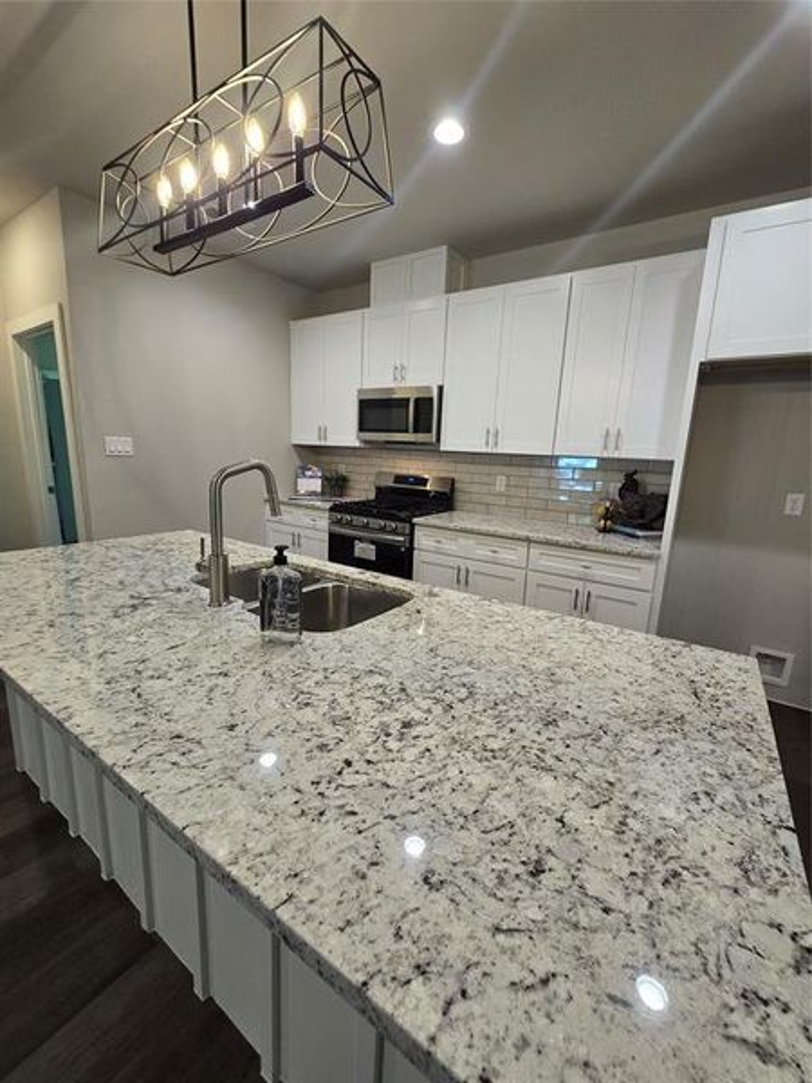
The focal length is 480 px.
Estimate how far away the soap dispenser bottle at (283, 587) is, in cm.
111.7
